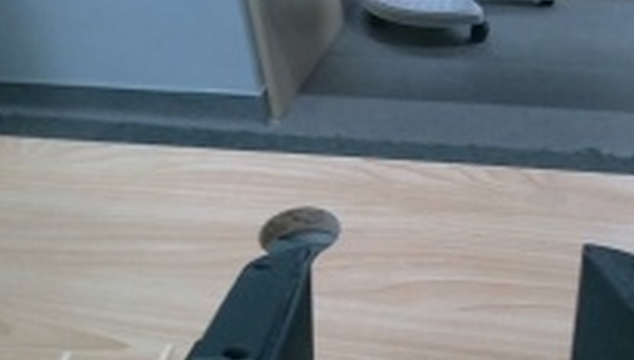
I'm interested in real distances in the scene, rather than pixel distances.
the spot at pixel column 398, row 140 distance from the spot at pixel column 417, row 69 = 0.37 metres
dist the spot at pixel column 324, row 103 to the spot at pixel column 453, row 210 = 1.41 metres
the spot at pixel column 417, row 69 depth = 1.91 metres
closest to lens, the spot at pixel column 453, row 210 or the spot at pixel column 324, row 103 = the spot at pixel column 453, row 210
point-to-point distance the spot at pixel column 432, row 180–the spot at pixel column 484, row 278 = 0.10 metres
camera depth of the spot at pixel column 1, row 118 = 1.94 metres
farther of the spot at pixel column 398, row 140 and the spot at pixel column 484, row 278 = the spot at pixel column 398, row 140
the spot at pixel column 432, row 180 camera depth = 0.45 metres
